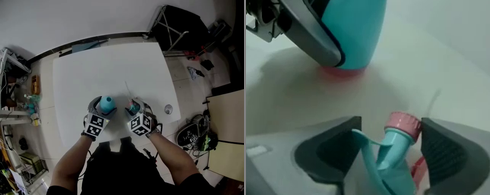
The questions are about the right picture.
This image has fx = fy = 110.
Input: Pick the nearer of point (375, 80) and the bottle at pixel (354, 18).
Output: The bottle at pixel (354, 18)
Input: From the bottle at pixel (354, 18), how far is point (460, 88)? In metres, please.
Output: 0.275 metres
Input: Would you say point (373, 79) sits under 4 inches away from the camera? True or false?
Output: False
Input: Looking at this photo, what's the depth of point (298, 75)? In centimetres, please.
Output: 17.1 centimetres
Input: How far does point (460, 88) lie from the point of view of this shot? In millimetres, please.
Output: 224 millimetres
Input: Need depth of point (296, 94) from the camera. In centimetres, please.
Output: 15.4 centimetres
